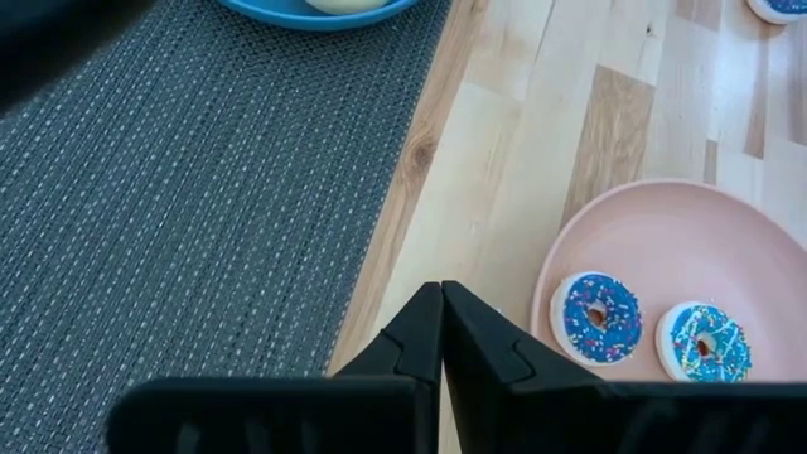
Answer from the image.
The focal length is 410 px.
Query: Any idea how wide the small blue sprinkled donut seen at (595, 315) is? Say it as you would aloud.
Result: five centimetres
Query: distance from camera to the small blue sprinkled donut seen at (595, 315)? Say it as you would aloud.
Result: twenty-two centimetres
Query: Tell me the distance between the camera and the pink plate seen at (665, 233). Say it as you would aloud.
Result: twenty-five centimetres
